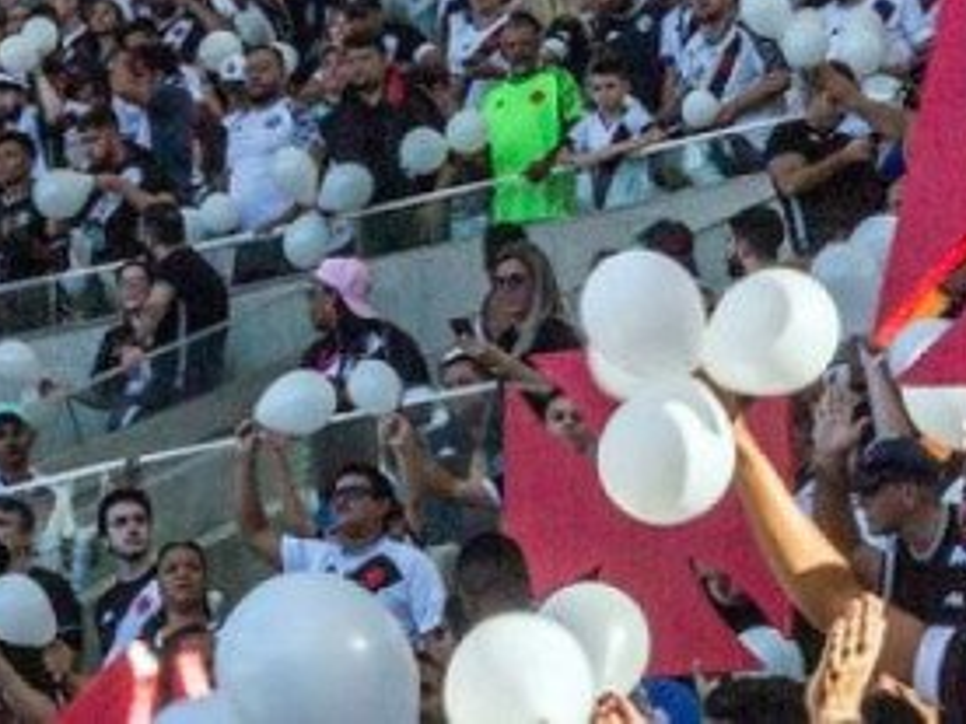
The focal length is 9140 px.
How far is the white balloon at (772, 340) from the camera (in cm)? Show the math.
Edges: (700, 335), (844, 335)
Real span ≈ 17.3 cm
Apparent span = 844 − 700 = 144 px
Distance from the camera = focal length × real span / apparent span = 9140 × 17.3 / 144 = 1098.1 cm
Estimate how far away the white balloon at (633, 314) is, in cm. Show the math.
Edges: (643, 248), (643, 381)
Real span ≈ 16.2 cm
Apparent span = 381 − 248 = 133 px
Distance from the camera = focal length × real span / apparent span = 9140 × 16.2 / 133 = 1113.3 cm
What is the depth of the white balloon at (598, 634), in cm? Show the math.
Edges: (560, 588), (637, 689)
Real span ≈ 14.1 cm
Apparent span = √((637 − 560)² + (689 − 588)²) = 127 px
Distance from the camera = focal length × real span / apparent span = 9140 × 14.1 / 127 = 1014.8 cm
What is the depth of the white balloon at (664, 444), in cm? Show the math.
Edges: (667, 382), (667, 528)
Real span ≈ 16.9 cm
Apparent span = 528 − 382 = 146 px
Distance from the camera = focal length × real span / apparent span = 9140 × 16.9 / 146 = 1058.0 cm
